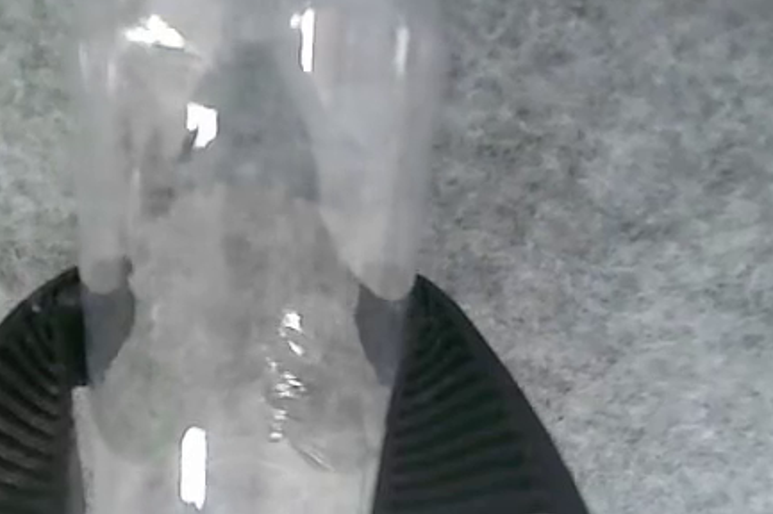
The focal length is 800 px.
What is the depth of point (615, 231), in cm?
12.1
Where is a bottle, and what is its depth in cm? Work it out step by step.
Position in the image: (263, 58)
Endpoints: (79, 154), (427, 160)
Span in pixels = sqrt((427 - 79)^2 + (160 - 154)^2) = 348 px
True span: about 4.9 cm
Depth = focal length * true span / span in pixels = 800 * 4.9 / 348 = 11.3 cm
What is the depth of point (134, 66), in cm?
10.6
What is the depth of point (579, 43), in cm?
10.8
